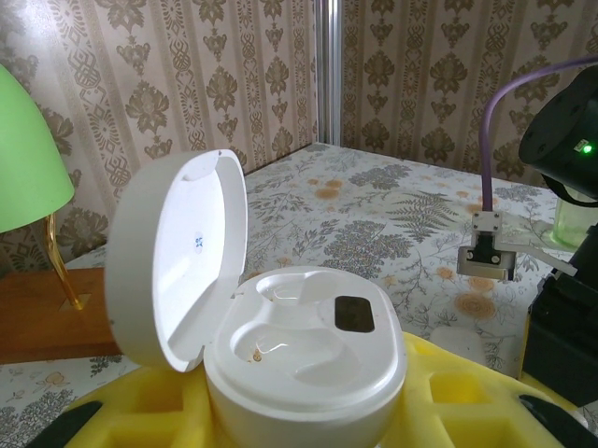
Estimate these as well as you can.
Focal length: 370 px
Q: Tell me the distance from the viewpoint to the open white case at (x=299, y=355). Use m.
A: about 0.069 meters
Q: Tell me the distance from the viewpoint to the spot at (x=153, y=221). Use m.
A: about 0.052 meters
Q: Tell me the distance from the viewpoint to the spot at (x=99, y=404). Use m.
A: about 0.060 meters
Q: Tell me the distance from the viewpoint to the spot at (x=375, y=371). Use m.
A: about 0.062 meters
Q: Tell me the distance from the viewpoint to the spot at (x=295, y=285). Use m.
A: about 0.098 meters
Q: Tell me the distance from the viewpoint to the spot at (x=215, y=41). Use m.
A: about 0.578 meters
